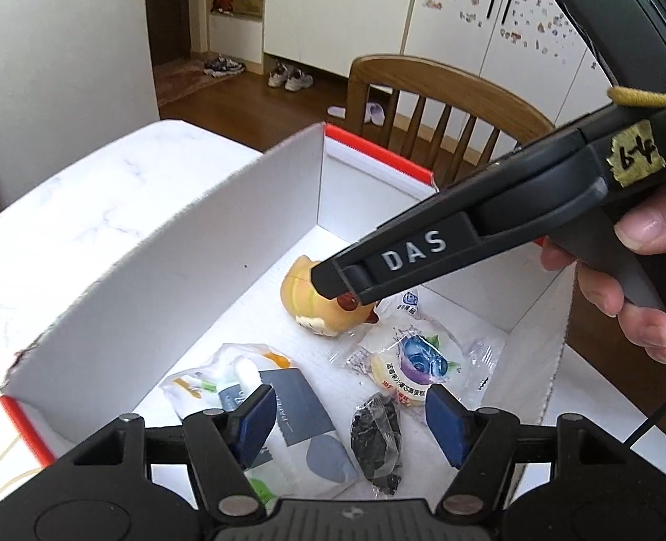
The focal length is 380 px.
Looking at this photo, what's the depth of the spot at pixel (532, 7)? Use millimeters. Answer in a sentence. The spot at pixel (532, 7) is at a depth of 1161 millimeters.
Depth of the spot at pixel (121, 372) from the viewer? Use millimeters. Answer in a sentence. In camera coordinates, the spot at pixel (121, 372) has a depth of 205 millimeters.
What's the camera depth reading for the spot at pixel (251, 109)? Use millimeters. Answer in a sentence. Measured from the camera, the spot at pixel (251, 109) is 2035 millimeters away.
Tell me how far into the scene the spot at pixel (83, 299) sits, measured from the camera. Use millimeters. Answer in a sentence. Looking through the camera, the spot at pixel (83, 299) is about 162 millimeters away.
